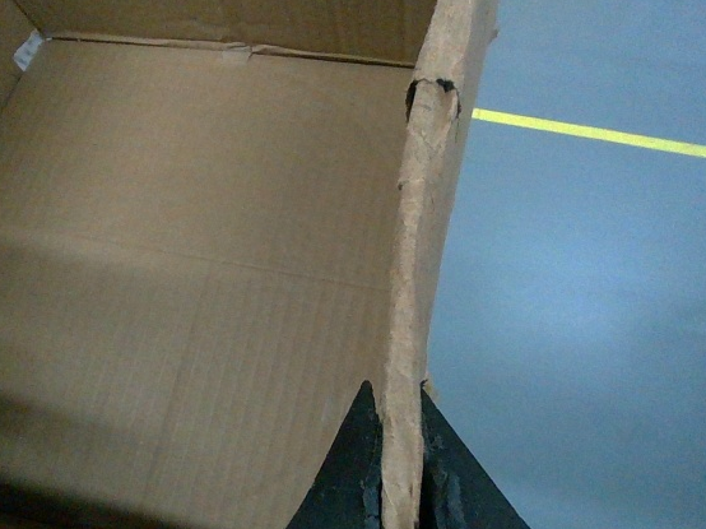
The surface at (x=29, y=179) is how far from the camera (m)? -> 0.312 m
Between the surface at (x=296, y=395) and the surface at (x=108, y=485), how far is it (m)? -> 0.101 m
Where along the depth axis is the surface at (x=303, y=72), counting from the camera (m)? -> 0.322 m
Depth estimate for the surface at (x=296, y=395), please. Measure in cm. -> 25.1 cm
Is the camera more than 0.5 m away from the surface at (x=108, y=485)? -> No
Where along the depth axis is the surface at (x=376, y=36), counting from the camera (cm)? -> 29.8 cm
